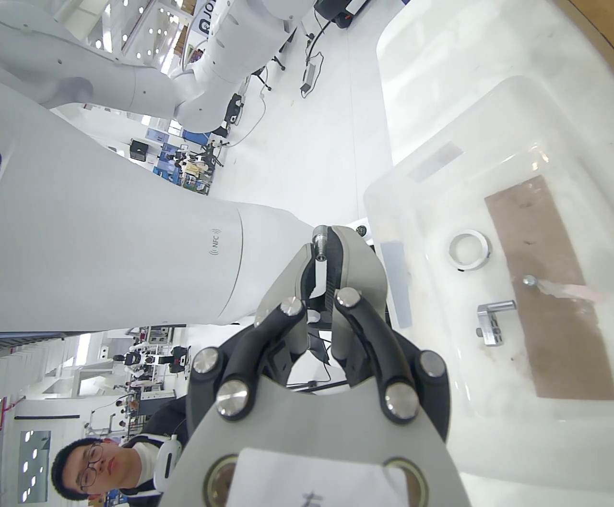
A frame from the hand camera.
[INFO] the spot at (x=365, y=158) range from camera: 1448 millimeters
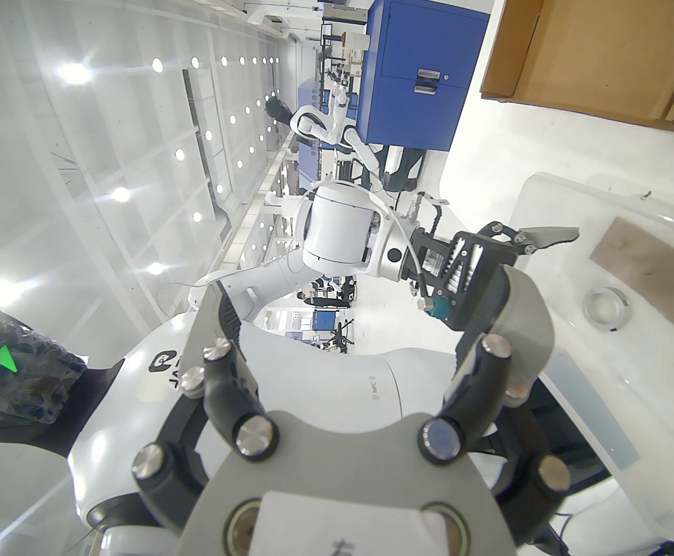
[INFO] the brown card seen at (x=631, y=257) range from camera: 261 millimeters
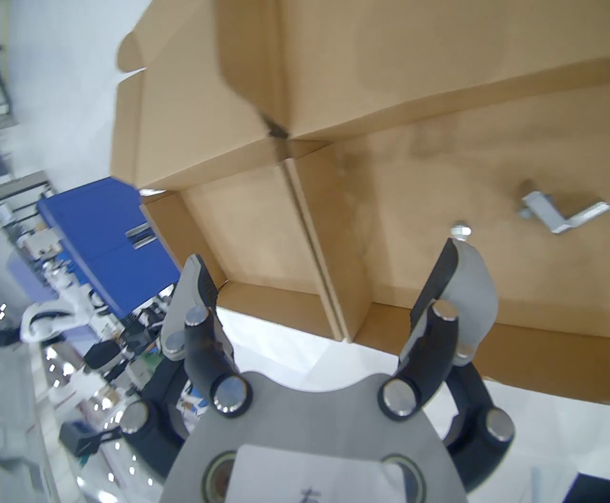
[INFO] the spot at (x=154, y=143) range from camera: 272 millimeters
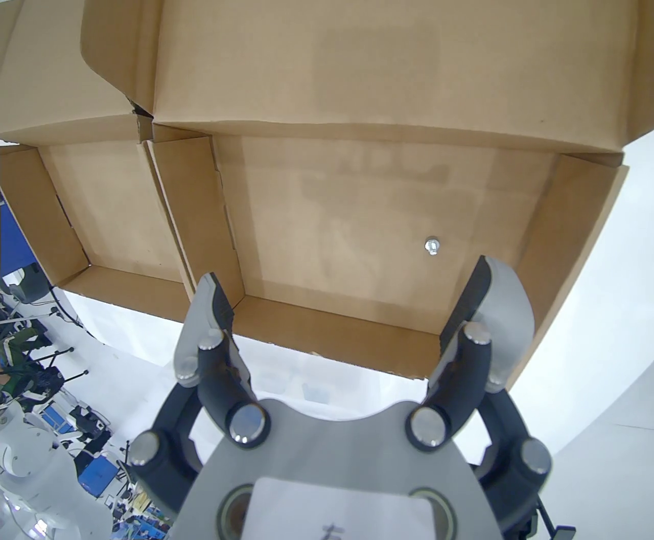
[INFO] the small silver bolt seen at (x=431, y=246) range from camera: 227 millimeters
